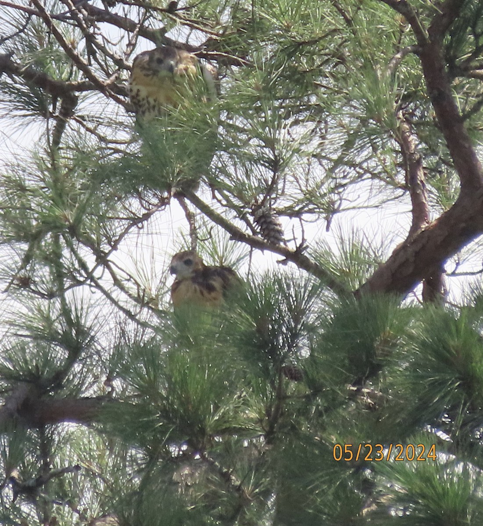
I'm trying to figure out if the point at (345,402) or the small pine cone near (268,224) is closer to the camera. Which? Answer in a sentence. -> In this photo, of the point at (345,402) and the small pine cone near (268,224), the one closer to the camera is the point at (345,402).
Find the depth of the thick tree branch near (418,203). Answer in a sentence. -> The distance between the lens and the thick tree branch near (418,203) is 10.6 ft.
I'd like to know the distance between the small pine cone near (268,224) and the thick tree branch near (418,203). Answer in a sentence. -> The distance from the small pine cone near (268,224) to the thick tree branch near (418,203) is 1.5 ft.
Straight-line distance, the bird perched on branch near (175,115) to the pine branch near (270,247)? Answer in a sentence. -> The distance separating the bird perched on branch near (175,115) and the pine branch near (270,247) is roughly 1.4 ft.
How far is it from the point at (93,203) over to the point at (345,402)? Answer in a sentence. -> From the point at (93,203) to the point at (345,402) it is 2.9 ft.
